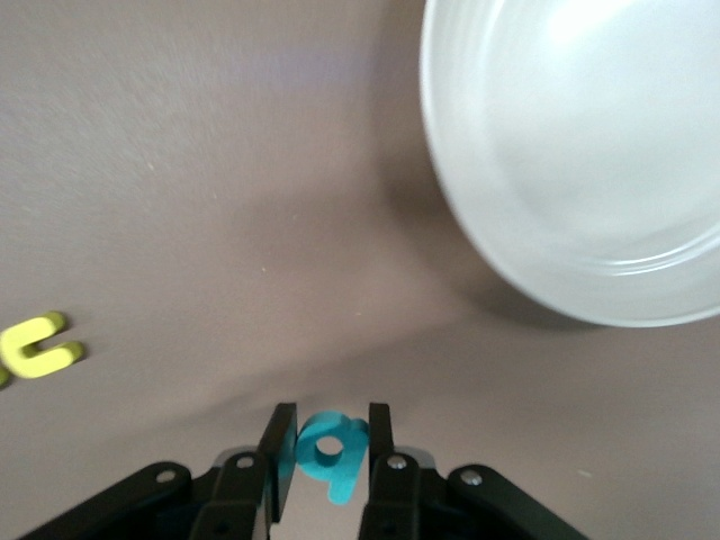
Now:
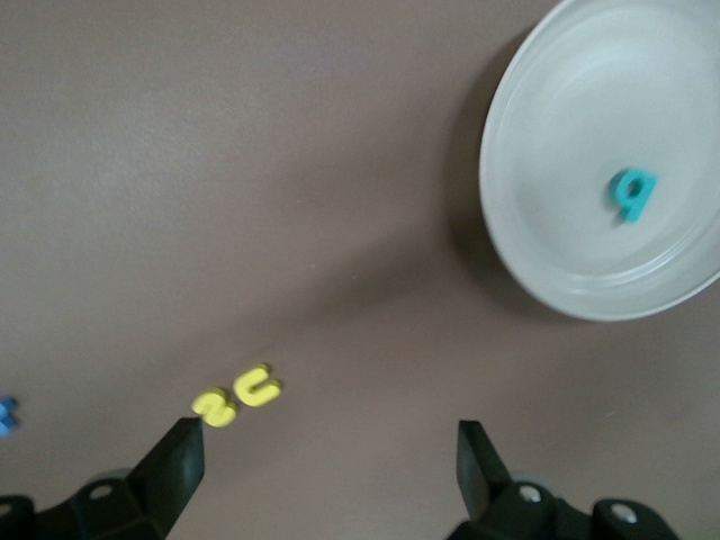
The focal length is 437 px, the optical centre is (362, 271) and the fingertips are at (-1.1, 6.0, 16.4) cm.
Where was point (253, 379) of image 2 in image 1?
[30, 336]
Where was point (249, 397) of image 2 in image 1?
[21, 363]
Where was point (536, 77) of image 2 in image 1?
out of view
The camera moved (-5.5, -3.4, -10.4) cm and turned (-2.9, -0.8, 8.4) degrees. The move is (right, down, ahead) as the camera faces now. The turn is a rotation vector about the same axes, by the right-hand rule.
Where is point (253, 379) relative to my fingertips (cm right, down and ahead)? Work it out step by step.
In image 1: (30, 336)
Lens distortion: small
Without the rotation = (30, 336) rotated by (2.9, 0.8, -8.4) degrees = (54, 359)
Parallax in x = 54 - 253 = -199 px
Pixels from centre = 54 - 362 = -308 px
Depth = (focal length · move right - pixels from centre · move ahead) / parallax = (437 · (-5.5) - (-308) · (-10.4)) / (-199) = (-2403.5 - 3203.2) / (-199) = -5606.7 / (-199) = 28.2 cm
Right of the camera = (x - centre x) · depth / focal length = (253 - 362) · 28.2 / 437 = -7.0 cm
Down from the camera = (y - centre y) · depth / focal length = (379 - 271) · 28.2 / 437 = 7.0 cm
From the fingertips = (right, down, depth) - fingertips = (-7.0, 7.0, 28.2) - (-1.1, 6.0, 16.4) = (-5.9, 1.0, 11.8) cm
Would the fingertips close on that exact spot? no
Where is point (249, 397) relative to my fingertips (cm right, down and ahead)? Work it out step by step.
In image 1: (21, 363)
Lens distortion: small
Without the rotation = (21, 363) rotated by (2.9, 0.8, -8.4) degrees = (50, 386)
Parallax in x = 50 - 249 = -199 px
Pixels from centre = 50 - 362 = -312 px
Depth = (focal length · move right - pixels from centre · move ahead) / parallax = (437 · (-5.5) - (-312) · (-10.4)) / (-199) = (-2403.5 - 3244.8) / (-199) = -5648.3 / (-199) = 28.4 cm
Right of the camera = (x - centre x) · depth / focal length = (249 - 362) · 28.4 / 437 = -7.3 cm
Down from the camera = (y - centre y) · depth / focal length = (397 - 271) · 28.4 / 437 = 8.2 cm
From the fingertips = (right, down, depth) - fingertips = (-7.3, 8.2, 28.4) - (-1.1, 6.0, 16.4) = (-6.2, 2.2, 12.0) cm
Would the fingertips close on that exact spot? no
